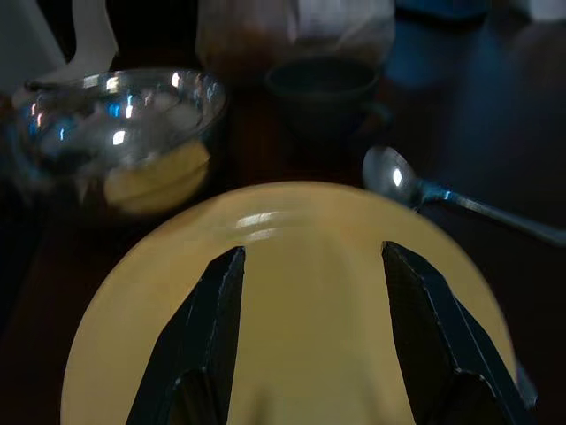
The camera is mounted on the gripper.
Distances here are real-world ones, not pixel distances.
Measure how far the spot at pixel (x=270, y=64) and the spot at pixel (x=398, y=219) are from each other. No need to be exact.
11 inches
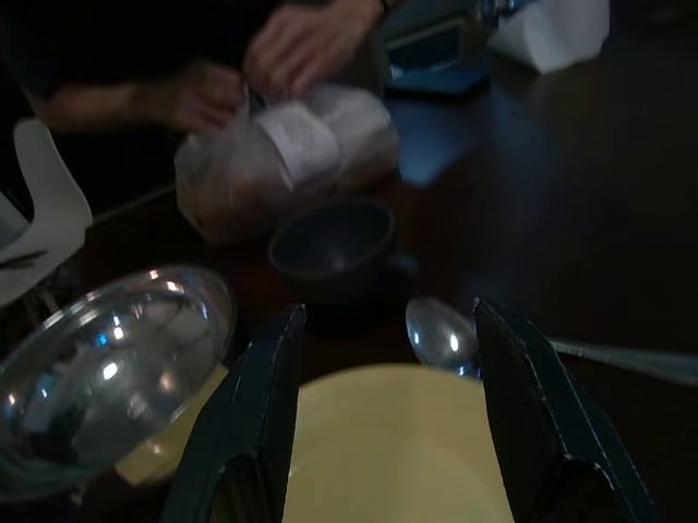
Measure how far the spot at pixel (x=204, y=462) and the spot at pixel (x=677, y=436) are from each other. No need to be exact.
9 inches
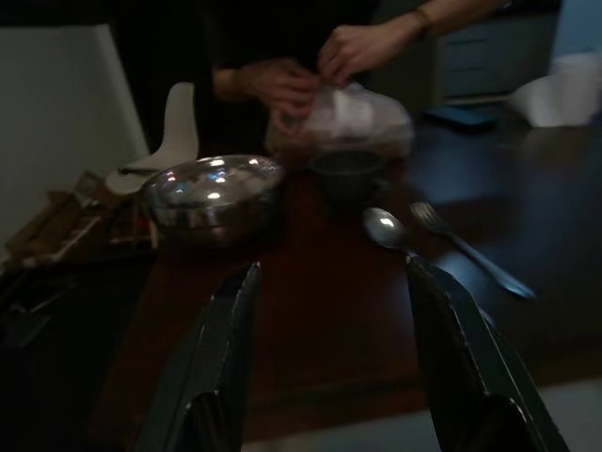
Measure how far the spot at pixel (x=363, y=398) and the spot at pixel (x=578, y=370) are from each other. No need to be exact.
6 inches
